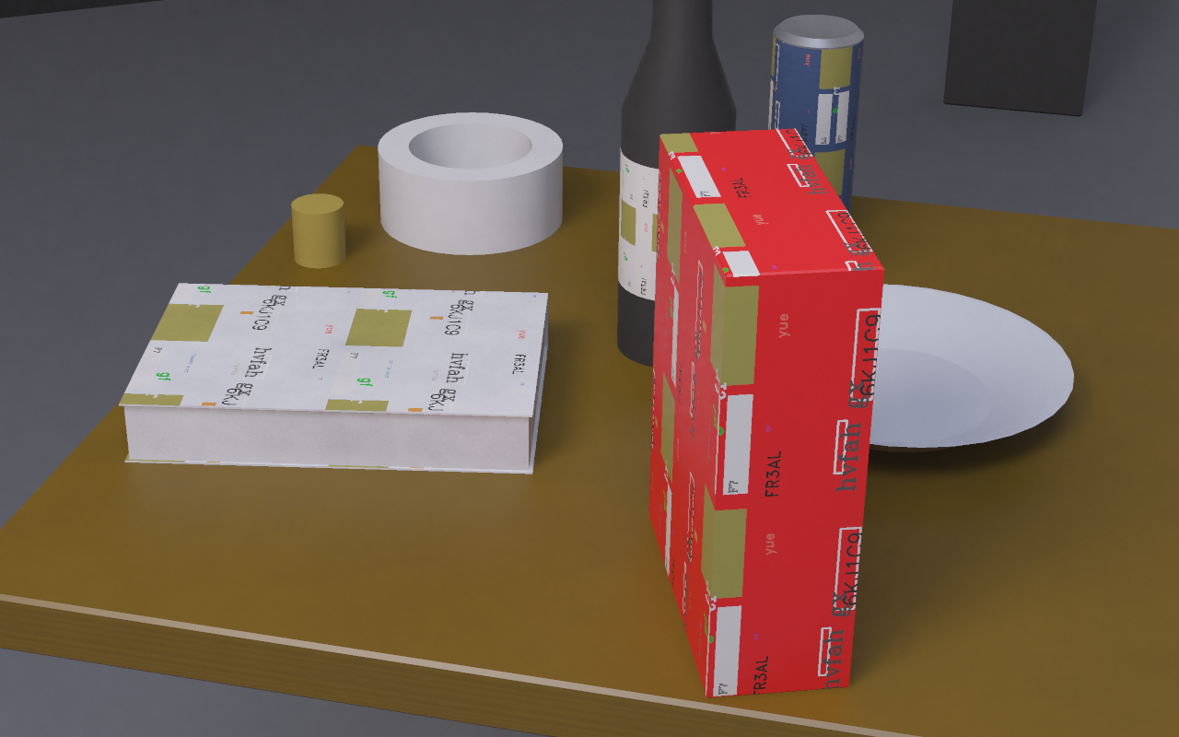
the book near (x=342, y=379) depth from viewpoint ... 102.9 cm.
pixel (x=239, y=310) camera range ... 109.7 cm.
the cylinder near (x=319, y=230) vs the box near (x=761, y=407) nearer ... The box.
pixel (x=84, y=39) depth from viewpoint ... 371.2 cm.
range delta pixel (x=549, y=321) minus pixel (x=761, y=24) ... -266.7 cm.
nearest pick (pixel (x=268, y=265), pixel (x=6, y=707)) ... Pixel (x=268, y=265).
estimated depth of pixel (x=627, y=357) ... 112.4 cm.
